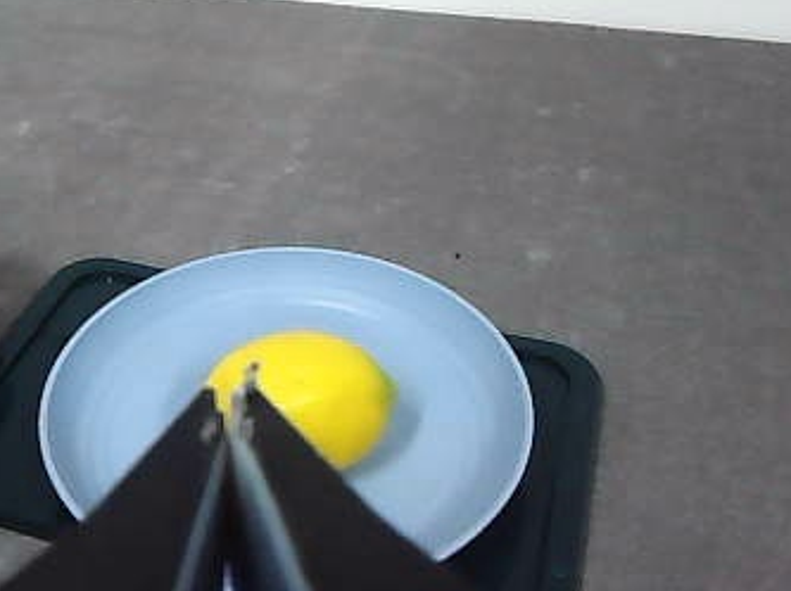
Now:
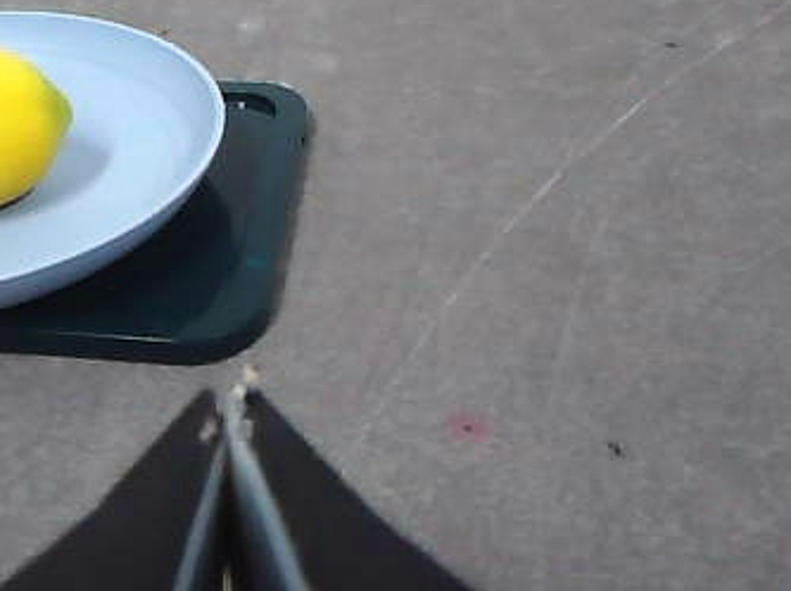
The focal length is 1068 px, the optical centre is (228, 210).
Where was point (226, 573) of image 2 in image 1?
on the gripper
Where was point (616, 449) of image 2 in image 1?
out of view
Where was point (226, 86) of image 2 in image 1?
[521, 344]
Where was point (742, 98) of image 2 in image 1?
out of view
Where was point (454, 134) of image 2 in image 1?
[740, 424]
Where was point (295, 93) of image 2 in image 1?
[586, 360]
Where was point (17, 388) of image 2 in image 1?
out of view
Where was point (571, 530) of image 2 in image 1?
out of view
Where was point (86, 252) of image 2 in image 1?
hidden
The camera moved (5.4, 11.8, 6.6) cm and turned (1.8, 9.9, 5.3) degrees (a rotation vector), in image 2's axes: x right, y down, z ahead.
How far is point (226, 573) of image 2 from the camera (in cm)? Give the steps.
Match in image 1: it moves with the camera, so can't triangulate
Depth ~ 12.0 cm
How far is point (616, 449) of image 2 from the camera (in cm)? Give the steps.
Match in image 1: out of view, so can't triangulate
Depth ~ 28.1 cm
